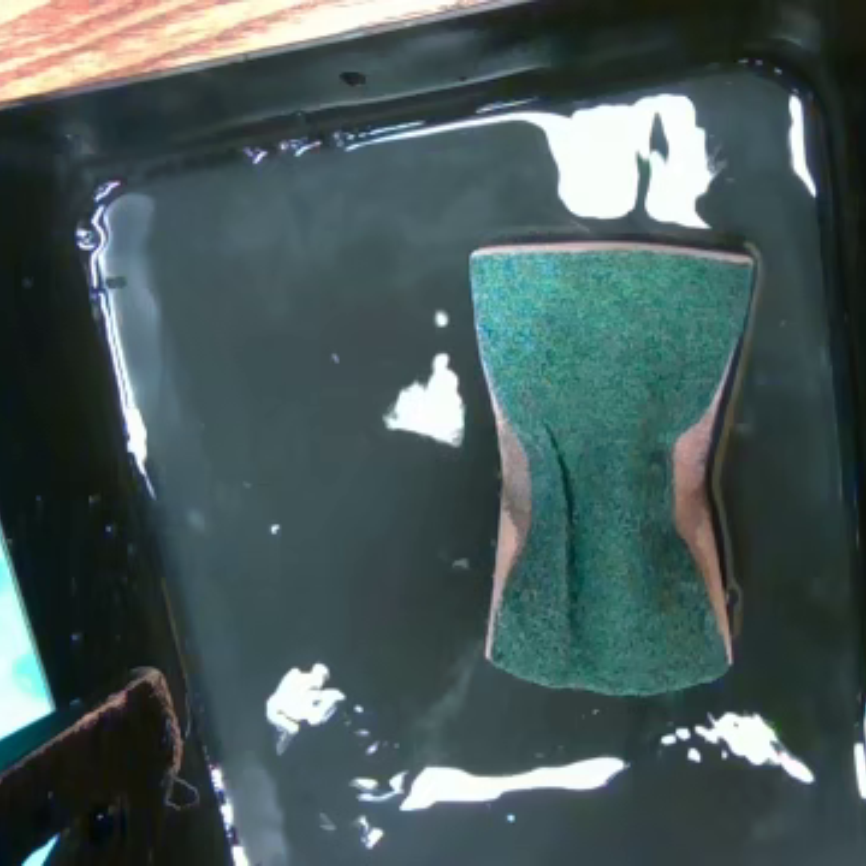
Pushing the green sponge rightward: does that bring it nearer the image centre?
Answer: No.
Suppose I mirror this picture across its horizontal axis. Would the black tray @ [239, 556] then appear on the left or right?
Answer: Left.
Which of the image's two halves, right or left, should you print if you want the part of the black tray @ [239, 556] out of the print?
Answer: Right.
To protect a centred gripper from the green sponge, on which side should a bumper pad go, right or left?
Answer: Right.
